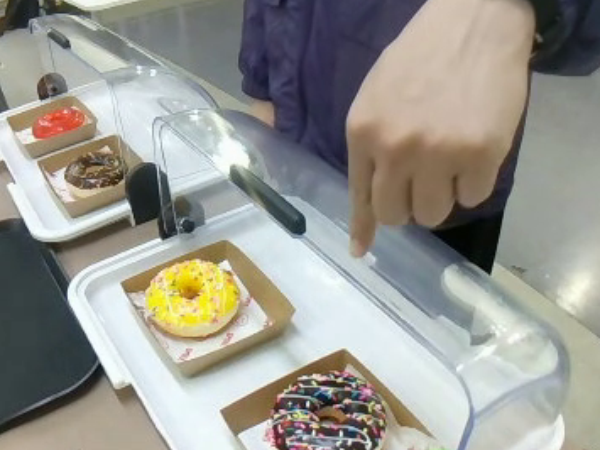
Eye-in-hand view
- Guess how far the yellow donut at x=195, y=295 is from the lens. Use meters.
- 0.595 m
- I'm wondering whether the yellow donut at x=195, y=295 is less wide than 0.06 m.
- No
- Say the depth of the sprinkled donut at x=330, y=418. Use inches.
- 18.5 in
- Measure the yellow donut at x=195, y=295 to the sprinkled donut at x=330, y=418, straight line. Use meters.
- 0.192 m
